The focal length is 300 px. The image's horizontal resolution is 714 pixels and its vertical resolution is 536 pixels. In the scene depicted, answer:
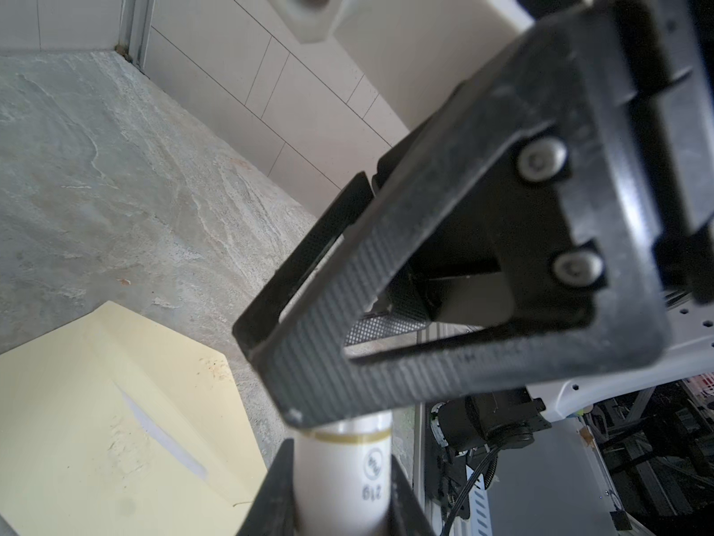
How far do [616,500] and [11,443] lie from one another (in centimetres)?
100.7

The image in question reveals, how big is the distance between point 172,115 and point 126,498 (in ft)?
1.72

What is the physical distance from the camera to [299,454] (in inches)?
2.73

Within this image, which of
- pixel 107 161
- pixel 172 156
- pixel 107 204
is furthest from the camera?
pixel 172 156

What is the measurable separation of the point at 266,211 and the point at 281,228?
3.9cm

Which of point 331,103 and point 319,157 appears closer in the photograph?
point 331,103

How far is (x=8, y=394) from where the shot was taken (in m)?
0.19

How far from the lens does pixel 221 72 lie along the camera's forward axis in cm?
56.0

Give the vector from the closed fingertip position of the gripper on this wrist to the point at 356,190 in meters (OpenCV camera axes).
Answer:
(0.009, -0.085, 0.033)

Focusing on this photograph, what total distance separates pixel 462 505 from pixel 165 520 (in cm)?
34.2

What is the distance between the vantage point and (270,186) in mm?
559

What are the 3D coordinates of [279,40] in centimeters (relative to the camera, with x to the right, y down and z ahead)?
(-13.9, -36.5, 52.7)

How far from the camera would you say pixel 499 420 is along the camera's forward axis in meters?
0.38

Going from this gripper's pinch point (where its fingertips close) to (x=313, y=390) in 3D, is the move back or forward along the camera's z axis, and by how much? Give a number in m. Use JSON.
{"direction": "back", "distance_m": 0.035}

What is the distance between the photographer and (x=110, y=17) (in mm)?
495

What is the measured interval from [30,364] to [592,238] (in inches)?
13.37

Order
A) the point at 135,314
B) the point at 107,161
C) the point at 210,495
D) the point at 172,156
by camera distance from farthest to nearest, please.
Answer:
the point at 172,156 → the point at 107,161 → the point at 135,314 → the point at 210,495

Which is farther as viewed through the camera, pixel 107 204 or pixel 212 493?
pixel 107 204

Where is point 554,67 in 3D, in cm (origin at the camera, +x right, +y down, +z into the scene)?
(3.2, -3.1, 5.5)

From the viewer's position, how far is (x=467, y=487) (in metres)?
0.38

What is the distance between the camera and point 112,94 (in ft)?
1.43

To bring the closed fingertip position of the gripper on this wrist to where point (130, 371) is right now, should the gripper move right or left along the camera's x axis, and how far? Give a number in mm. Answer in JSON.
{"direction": "left", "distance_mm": 193}

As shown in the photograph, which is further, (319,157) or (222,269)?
(319,157)

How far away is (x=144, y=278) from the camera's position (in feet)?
1.00

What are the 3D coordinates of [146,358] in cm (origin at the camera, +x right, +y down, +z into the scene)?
(-19.9, 7.9, 26.1)

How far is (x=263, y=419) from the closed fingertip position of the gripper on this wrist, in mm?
247

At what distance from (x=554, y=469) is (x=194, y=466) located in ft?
2.16
